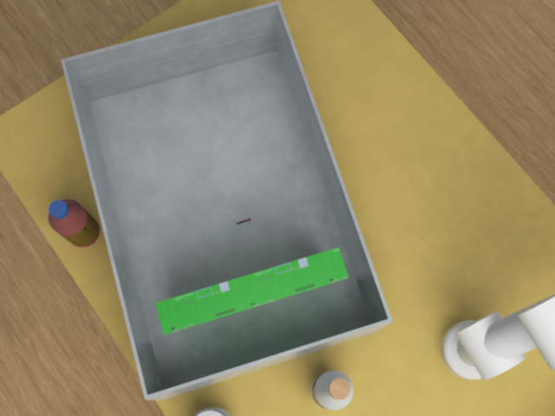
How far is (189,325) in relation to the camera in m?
1.022

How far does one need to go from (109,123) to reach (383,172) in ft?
1.787

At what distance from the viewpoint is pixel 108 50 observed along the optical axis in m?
1.192

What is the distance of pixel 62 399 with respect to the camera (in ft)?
6.642

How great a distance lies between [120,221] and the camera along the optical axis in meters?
1.276

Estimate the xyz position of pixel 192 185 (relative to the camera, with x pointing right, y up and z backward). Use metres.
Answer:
(-0.164, 0.044, -1.296)

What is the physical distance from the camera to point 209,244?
1264mm

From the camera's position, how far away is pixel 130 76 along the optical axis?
51.11 inches

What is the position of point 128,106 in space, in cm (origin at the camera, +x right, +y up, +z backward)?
(-29.5, 20.2, -134.1)

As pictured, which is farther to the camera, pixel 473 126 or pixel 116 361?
pixel 116 361

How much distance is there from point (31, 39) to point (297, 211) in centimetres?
152.0

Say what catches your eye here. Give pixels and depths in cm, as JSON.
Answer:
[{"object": "box", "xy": [251, 290], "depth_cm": 103.3}]

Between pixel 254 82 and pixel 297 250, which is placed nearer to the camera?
pixel 297 250

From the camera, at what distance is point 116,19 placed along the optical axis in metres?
2.380

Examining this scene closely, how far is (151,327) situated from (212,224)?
0.220 metres

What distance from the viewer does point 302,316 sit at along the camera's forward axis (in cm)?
122.7

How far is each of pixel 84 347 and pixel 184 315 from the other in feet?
3.827

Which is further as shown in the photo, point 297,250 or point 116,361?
point 116,361
